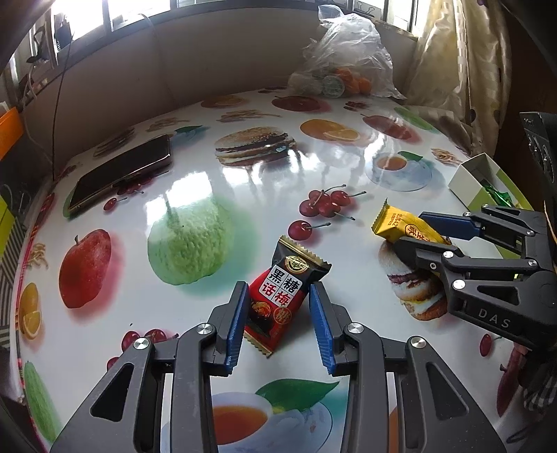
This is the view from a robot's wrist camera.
The image puts the black flat phone seen at (122, 175) at a depth of 199 millimetres.
In this image, the depth of the red snack packet seen at (279, 299) is roughly 116 millimetres.
The black flat phone seen at (122, 175) lies at a distance from the point at (229, 82) of about 301 millimetres.
Comparing the point at (324, 242) and the table seen at (195, 195), the more distant object is the table seen at (195, 195).
